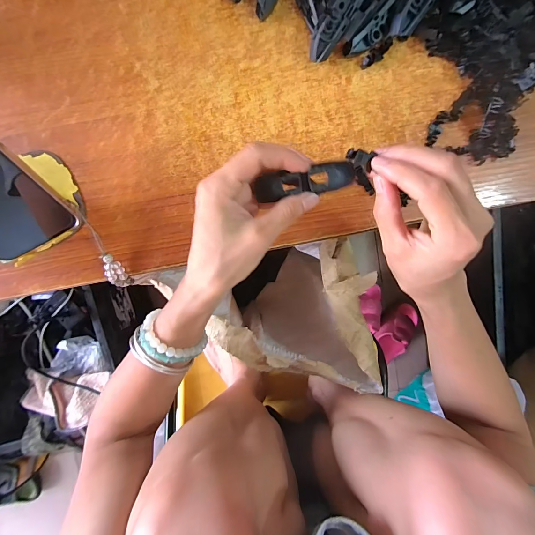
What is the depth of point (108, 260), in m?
0.301
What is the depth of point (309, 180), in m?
0.223
